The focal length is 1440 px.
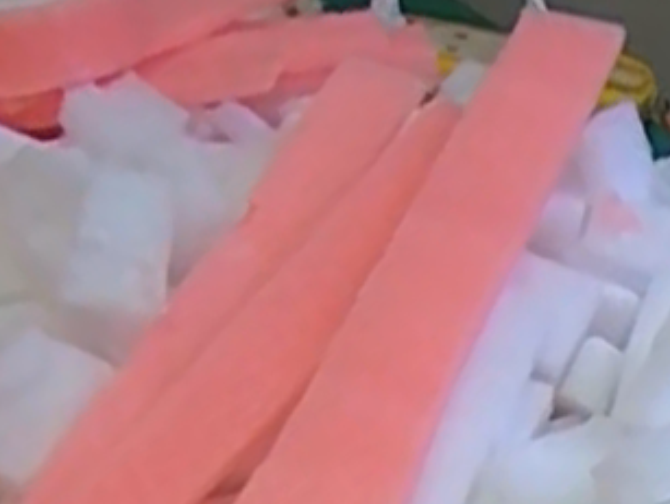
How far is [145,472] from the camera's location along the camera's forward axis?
421 mm

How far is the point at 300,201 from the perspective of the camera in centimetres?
51.2

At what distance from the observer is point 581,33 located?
1.747 ft

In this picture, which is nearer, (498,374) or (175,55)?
(498,374)

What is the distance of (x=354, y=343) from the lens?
0.454 metres

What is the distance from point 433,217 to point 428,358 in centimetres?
5.8

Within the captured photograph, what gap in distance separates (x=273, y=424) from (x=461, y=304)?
0.241 feet

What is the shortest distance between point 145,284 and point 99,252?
1.8 centimetres

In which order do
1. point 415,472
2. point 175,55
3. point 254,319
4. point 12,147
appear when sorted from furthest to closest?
1. point 175,55
2. point 12,147
3. point 254,319
4. point 415,472

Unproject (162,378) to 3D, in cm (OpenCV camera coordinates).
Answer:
(-5.5, 4.0, 45.7)

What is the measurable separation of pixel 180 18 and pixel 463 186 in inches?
8.03

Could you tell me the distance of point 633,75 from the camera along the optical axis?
28.55 inches

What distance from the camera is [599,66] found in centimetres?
53.0

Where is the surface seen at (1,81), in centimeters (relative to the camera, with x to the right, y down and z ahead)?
(-13.6, -6.9, 59.9)

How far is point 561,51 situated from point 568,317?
105 millimetres

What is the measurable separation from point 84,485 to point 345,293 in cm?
10.7

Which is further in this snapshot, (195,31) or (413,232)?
(195,31)

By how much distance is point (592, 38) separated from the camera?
533mm

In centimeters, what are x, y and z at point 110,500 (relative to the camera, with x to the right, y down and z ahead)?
(-6.5, 7.2, 41.5)

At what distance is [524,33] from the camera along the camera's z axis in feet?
1.778

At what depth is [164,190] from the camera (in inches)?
19.81

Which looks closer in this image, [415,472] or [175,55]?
[415,472]

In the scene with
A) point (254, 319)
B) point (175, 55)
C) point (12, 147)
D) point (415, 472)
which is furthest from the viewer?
point (175, 55)
